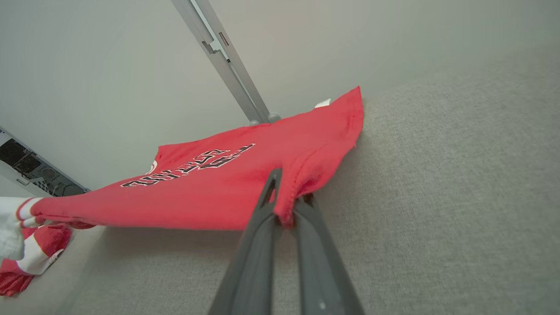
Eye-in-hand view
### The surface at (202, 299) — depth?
about 7.6 inches

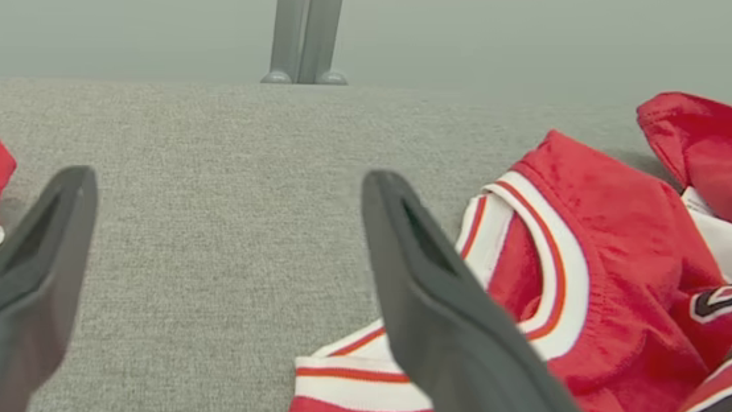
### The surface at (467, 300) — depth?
about 3.4 inches

